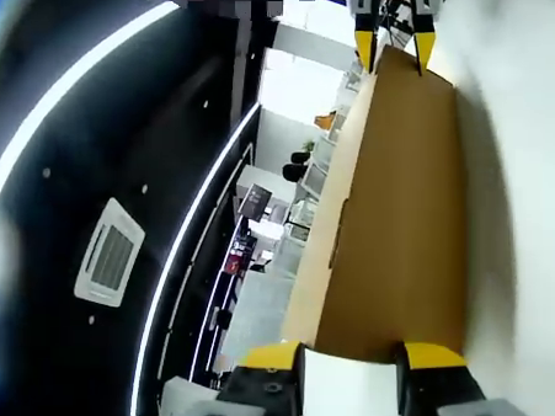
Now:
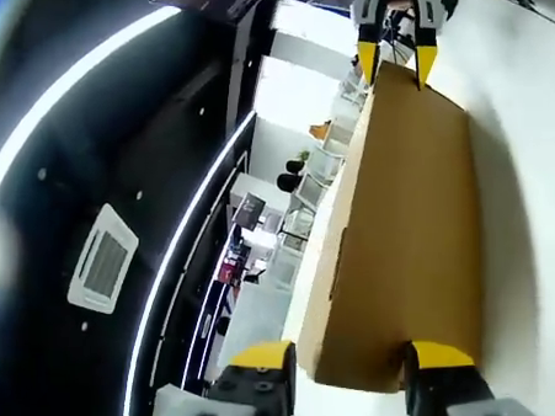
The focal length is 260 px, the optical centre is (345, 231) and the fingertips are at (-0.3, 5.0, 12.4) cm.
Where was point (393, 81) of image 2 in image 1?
[393, 67]
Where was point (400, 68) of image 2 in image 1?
[399, 52]
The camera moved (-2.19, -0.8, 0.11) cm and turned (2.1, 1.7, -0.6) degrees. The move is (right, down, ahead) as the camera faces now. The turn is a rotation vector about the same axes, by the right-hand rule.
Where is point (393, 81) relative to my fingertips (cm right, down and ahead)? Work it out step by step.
Same point in image 1: (393, 67)
Lens distortion: too large to triangulate
Depth by eye ≈ 22.1 cm
Right of the camera ≈ 4.7 cm
Down from the camera ≈ -14.6 cm
Offset = (right, down, depth) - fingertips = (4.7, -14.6, 22.1) - (-0.3, 5.0, 12.4) = (5.0, -19.6, 9.7) cm
Would closing now pinch that exact spot? no
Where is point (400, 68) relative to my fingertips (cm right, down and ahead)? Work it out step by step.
Same point in image 1: (399, 52)
Lens distortion: too large to triangulate
Depth by eye ≈ 23.9 cm
Right of the camera ≈ 6.1 cm
Down from the camera ≈ -17.8 cm
Offset = (right, down, depth) - fingertips = (6.1, -17.8, 23.9) - (-0.3, 5.0, 12.4) = (6.4, -22.8, 11.5) cm
Would closing now pinch that exact spot? no
